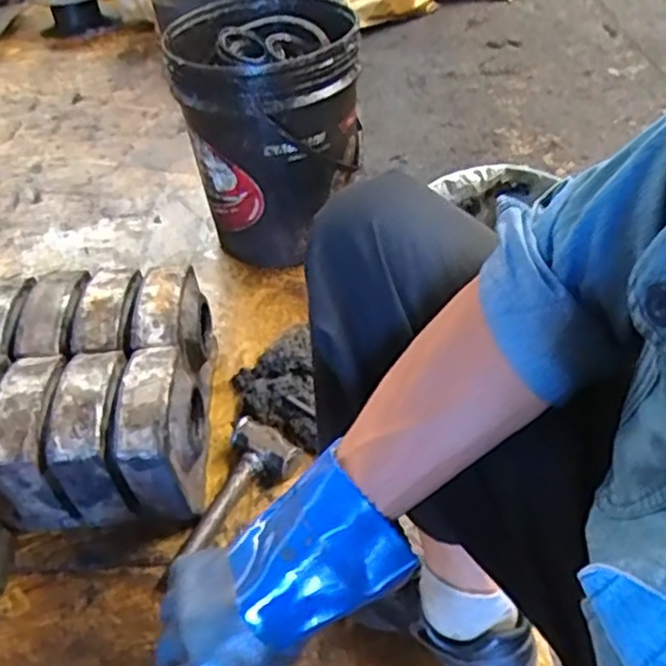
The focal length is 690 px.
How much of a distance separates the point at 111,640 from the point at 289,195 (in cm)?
70.0

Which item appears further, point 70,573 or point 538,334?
point 70,573

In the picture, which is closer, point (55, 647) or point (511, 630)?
point (511, 630)

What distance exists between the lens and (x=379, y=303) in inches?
20.14

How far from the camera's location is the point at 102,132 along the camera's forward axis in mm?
1772

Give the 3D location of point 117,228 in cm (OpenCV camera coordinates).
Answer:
(-44.0, -21.4, 139.0)

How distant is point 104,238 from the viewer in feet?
4.484

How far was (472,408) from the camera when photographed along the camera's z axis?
1.453 feet

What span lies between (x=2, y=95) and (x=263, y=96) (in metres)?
1.479

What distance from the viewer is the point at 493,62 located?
1.891m

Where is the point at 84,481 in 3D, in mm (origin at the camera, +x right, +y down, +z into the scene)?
(-287, 172, 796)

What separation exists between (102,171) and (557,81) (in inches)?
45.67

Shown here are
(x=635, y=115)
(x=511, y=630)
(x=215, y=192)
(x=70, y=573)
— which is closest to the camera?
(x=511, y=630)

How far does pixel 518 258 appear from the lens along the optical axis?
1.340 feet

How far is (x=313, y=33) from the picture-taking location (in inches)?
45.94

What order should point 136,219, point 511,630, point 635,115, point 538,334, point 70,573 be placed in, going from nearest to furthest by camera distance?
point 538,334, point 511,630, point 70,573, point 136,219, point 635,115

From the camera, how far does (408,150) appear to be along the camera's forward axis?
5.063ft

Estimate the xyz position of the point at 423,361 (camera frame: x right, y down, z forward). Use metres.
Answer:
(0.059, 0.019, 0.456)

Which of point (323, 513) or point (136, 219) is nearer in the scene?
point (323, 513)

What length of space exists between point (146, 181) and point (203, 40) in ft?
1.298

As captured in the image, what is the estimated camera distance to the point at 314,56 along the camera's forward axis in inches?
39.81

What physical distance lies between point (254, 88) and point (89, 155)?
0.828 m

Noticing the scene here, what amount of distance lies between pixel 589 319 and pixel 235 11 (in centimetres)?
108.6
